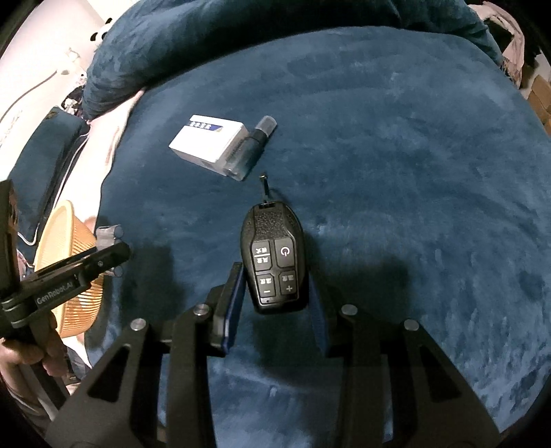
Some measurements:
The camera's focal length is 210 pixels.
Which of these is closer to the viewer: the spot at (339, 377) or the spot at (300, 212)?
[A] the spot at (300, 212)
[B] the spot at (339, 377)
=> [B]
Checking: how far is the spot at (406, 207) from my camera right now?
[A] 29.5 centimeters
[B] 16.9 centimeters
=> [B]
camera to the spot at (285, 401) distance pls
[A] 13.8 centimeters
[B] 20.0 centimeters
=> [A]
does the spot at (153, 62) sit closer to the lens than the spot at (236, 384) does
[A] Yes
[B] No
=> [B]
